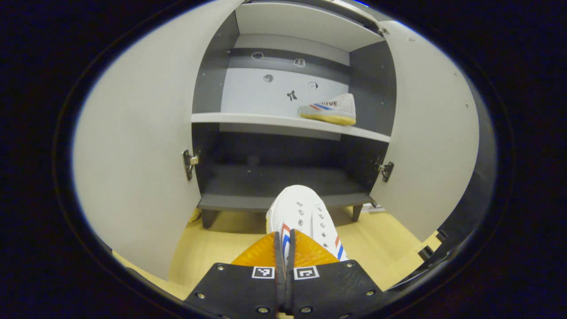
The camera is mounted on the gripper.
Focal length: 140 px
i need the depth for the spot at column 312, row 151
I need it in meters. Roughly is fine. 0.58m
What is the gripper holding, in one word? shoe
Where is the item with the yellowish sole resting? on the cabinet's middle shelf
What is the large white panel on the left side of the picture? an open cabinet door
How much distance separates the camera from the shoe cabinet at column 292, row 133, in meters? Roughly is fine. 0.55m
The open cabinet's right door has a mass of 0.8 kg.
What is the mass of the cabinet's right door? 0.8 kg
